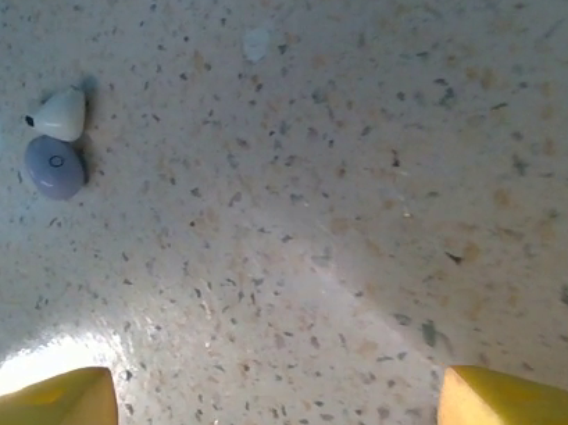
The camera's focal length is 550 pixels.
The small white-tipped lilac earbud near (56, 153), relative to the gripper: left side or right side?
Left.
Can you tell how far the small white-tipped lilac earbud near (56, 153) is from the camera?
0.163 m.
